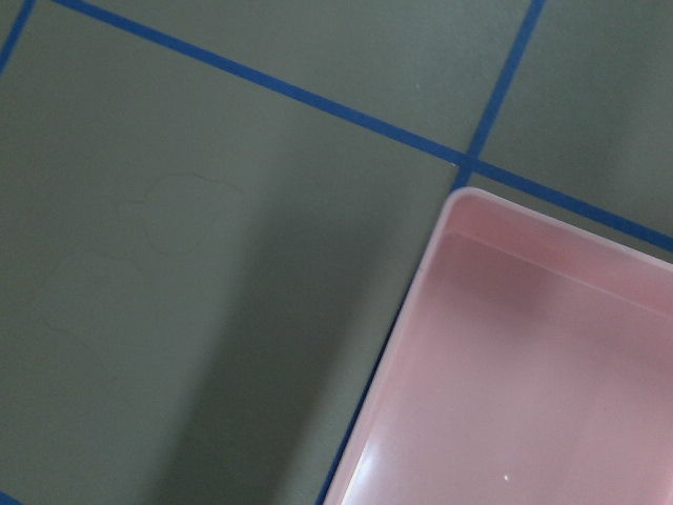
Say the depth of pixel [610, 323]. Roughly is fine.
The camera is 352 mm from pixel [610, 323].

How far into the scene is pixel [303, 469], counting from the camera? Roughly is fine.
It's roughly 369 mm from the lens.

Find the distance between pixel [312, 417] and the camera. Roughly is fine.
Estimated at 371 mm.

